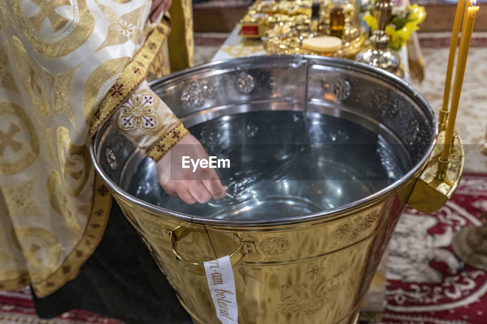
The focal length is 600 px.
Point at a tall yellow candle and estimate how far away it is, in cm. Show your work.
Pixel: (459, 78)
Endpoints: (444, 160), (473, 5)
Apparent size = √((473 - 444)² + (160 - 5)²) = 158 px
True size ≈ 23.3 cm
Depth = focal length · true size / apparent size = 600 · 23.3 / 158 = 88.5 cm
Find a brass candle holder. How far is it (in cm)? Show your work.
Pixel: (438, 177)
Endpoints: (421, 212), (459, 136)
Apparent size = √((459 - 421)² + (212 - 136)²) = 85 px
True size ≈ 14.3 cm
Depth = focal length · true size / apparent size = 600 · 14.3 / 85 = 100.9 cm
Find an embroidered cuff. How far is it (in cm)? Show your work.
Pixel: (167, 142)
Endpoints: (149, 157), (185, 127)
Apparent size = √((185 - 149)² + (157 - 127)²) = 47 px
True size ≈ 8.3 cm
Depth = focal length · true size / apparent size = 600 · 8.3 / 47 = 106.0 cm
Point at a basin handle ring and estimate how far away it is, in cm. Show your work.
Pixel: (200, 267)
Endpoints: (171, 247), (255, 252)
Apparent size = √((255 - 171)² + (252 - 247)²) = 84 px
True size ≈ 12.7 cm
Depth = focal length · true size / apparent size = 600 · 12.7 / 84 = 90.7 cm
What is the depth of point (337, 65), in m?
1.315
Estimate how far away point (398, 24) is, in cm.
196.3
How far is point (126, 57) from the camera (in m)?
1.052
